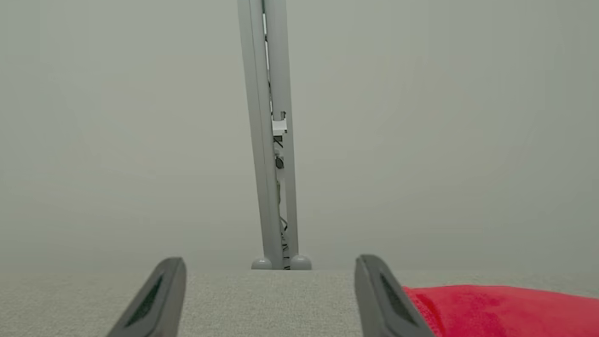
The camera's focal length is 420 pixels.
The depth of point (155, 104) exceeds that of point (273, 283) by 25 centimeters.
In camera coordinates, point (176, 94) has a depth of 68 centimeters.
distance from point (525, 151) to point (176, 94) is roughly 55 centimeters
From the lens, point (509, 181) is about 68 centimeters away.
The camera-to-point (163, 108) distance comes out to 68 centimeters.
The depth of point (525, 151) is 67 centimeters.
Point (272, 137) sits 69 centimeters from the camera.
